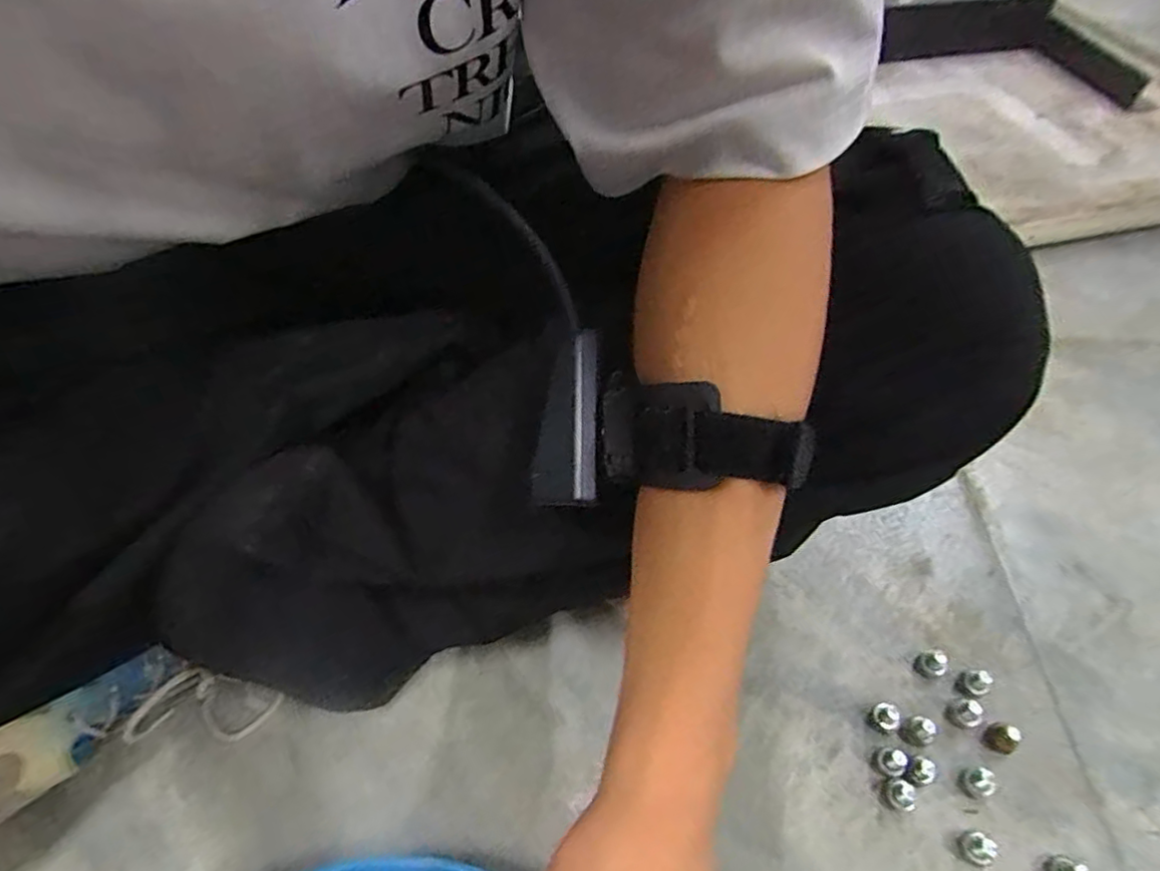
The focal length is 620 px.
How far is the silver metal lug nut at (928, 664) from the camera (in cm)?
34.7
